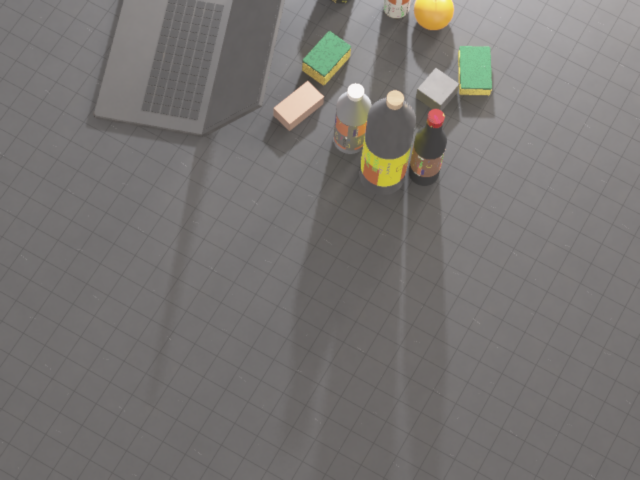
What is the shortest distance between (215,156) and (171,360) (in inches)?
16.66

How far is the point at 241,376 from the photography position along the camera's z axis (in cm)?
301.4

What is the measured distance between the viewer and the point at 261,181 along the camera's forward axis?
3172 millimetres

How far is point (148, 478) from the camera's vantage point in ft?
9.619

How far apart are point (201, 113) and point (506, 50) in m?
0.627

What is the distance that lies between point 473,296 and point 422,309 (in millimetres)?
100

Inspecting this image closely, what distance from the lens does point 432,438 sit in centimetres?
298.2

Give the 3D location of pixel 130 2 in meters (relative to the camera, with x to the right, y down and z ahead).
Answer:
(-0.379, -0.476, 3.305)

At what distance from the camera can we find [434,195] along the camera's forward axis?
125.00 inches

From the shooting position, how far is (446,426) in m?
2.992

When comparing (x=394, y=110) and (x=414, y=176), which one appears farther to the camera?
(x=414, y=176)

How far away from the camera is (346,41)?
3303 millimetres

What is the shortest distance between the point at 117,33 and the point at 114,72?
0.088m

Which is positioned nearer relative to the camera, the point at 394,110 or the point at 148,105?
the point at 394,110

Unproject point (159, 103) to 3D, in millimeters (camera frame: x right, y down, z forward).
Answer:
(-313, -266, 3216)

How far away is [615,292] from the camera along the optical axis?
10.203 feet
